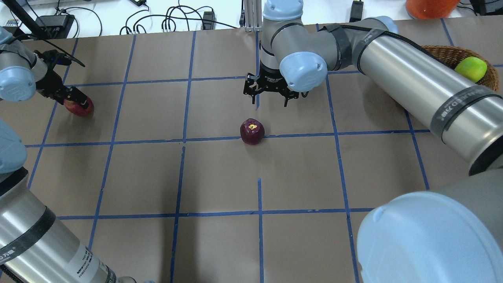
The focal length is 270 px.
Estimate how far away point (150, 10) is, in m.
1.27
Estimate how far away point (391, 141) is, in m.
0.85
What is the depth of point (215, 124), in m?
0.91
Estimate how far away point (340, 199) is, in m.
0.79
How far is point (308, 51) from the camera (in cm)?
47.0
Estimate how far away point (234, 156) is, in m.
0.86
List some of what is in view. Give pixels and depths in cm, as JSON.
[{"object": "orange plastic bucket", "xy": [426, 9], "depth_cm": 109.6}, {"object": "aluminium frame post", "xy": [253, 8], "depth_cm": 97.4}, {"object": "black power adapter", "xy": [357, 8], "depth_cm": 116.9}]
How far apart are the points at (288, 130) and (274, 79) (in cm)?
27.2
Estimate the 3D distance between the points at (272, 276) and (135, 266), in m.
0.37
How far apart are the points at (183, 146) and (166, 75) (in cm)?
29.7
